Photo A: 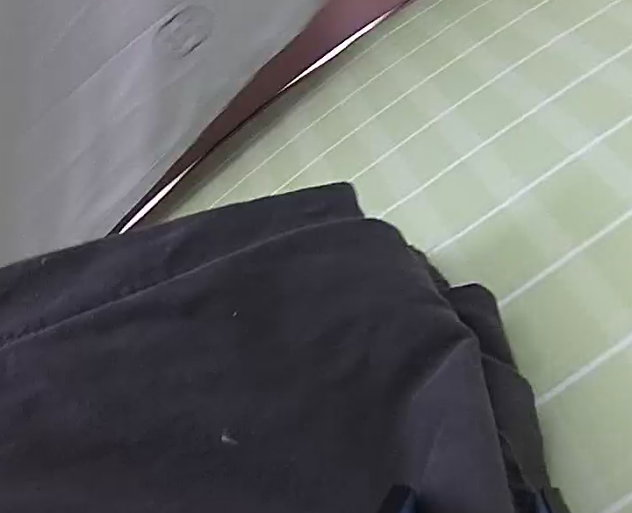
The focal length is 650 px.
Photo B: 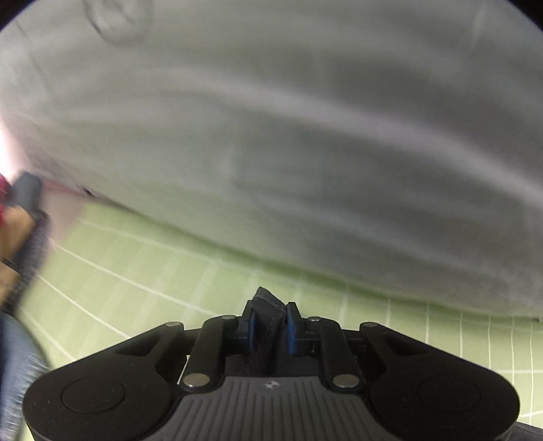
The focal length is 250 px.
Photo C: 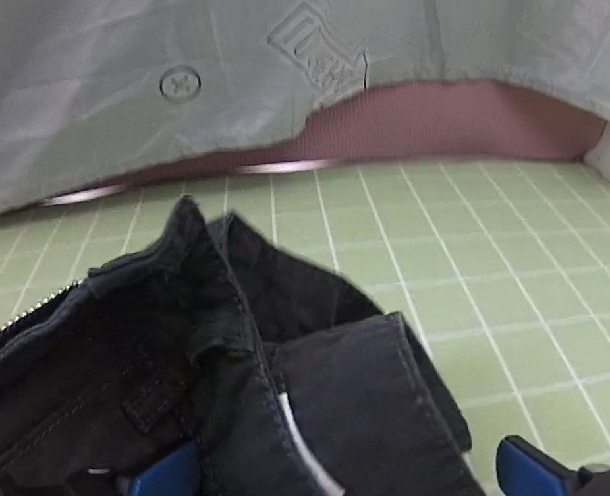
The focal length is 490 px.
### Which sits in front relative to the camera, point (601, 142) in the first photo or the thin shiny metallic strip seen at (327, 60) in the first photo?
point (601, 142) in the first photo

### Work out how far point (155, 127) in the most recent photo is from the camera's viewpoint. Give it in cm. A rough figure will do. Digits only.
35

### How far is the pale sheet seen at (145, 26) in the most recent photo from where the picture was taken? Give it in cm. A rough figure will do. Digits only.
30

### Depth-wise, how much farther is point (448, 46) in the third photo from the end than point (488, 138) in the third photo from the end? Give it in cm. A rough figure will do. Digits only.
9

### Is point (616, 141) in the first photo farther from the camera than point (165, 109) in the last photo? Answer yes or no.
No.

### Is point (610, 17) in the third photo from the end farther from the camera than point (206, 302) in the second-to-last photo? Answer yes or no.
Yes.

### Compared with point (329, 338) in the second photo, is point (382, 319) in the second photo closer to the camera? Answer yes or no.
No.

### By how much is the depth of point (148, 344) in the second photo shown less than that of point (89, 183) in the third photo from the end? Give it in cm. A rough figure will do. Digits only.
39

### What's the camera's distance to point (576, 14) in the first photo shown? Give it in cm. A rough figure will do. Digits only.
33

